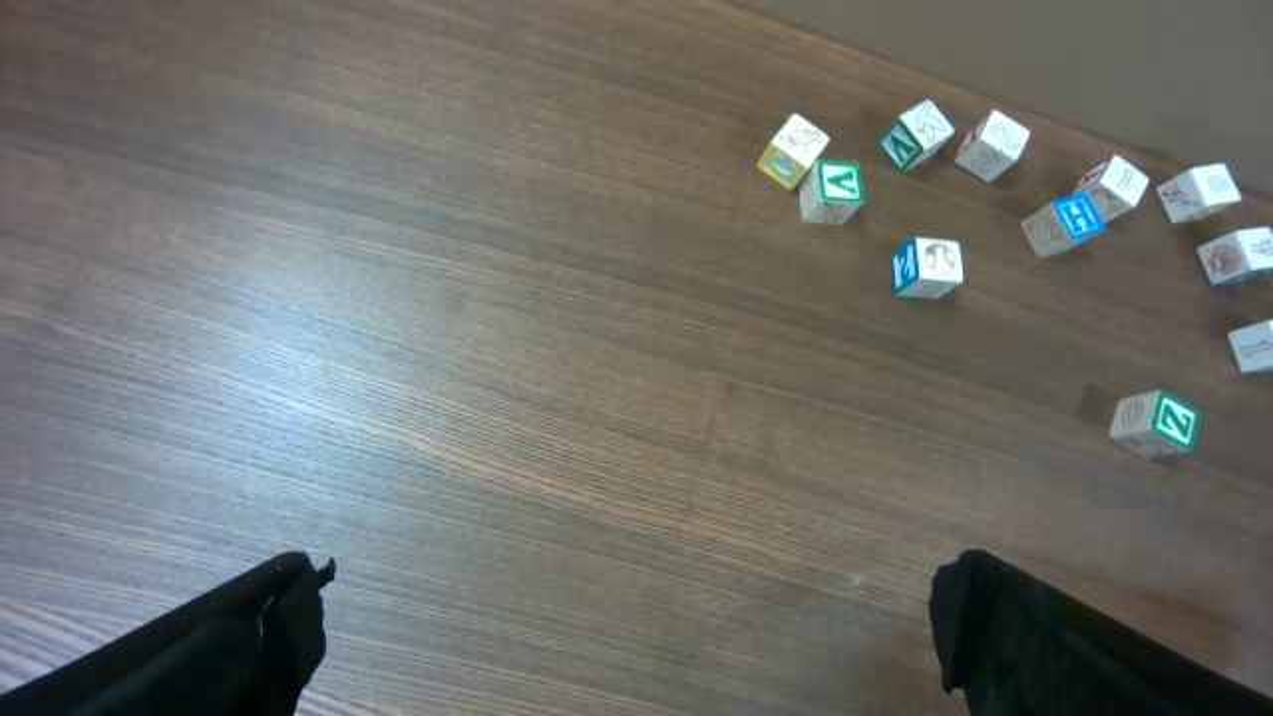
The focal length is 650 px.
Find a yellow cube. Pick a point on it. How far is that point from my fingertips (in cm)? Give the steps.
Where the fingertips would meet: at (630, 589), depth ≈ 9.5 cm
Yellow cube: at (792, 150), depth ≈ 42.1 cm
Ahead = object depth - fingertip depth = 42.1 - 9.5 = 32.6 cm
Right of the fingertips ≈ 10.2 cm
Down from the fingertips ≈ -17.1 cm
Straight-line distance = √(ahead² + right² + down²) = √(32.6² + 10.2² + (-17.1)²) = 38.2 cm
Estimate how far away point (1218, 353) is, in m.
0.458
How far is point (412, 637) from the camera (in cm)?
33.2
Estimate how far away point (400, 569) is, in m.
0.340
